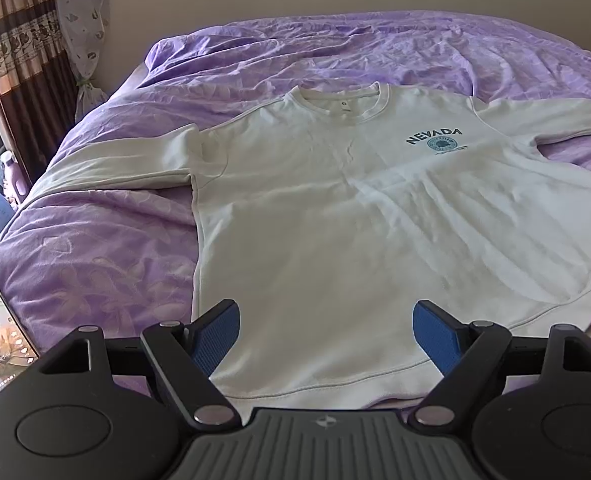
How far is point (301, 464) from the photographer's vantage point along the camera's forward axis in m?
0.05

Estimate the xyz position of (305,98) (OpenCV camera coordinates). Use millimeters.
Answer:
(16, -260, 660)

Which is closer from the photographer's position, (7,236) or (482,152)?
(7,236)

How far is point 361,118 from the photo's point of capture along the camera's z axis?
61.8cm

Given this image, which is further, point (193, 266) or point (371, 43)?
point (371, 43)

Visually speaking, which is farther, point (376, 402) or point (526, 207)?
point (526, 207)

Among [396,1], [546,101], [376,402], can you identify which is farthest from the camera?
[396,1]

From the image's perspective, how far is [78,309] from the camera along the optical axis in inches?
10.55

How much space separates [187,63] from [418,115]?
573mm

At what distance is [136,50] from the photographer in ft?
6.07

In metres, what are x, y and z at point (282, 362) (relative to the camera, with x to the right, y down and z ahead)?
(-0.011, 0.092, 0.274)

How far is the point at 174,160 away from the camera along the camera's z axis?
0.50 m

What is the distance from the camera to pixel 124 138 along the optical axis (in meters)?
0.55

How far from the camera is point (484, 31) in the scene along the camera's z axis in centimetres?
100.4

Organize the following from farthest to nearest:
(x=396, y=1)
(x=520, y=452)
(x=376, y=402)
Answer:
(x=396, y=1)
(x=376, y=402)
(x=520, y=452)

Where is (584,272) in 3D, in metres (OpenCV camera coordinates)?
(0.256, 0.034, 0.262)

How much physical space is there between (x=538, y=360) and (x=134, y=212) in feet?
1.34

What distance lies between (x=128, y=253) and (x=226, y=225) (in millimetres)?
103

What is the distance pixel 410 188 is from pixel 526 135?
0.27 m

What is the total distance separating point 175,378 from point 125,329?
22.7 cm

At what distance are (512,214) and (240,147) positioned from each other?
39.9 cm

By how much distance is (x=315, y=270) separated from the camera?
14.21 inches

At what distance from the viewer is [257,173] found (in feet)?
1.65
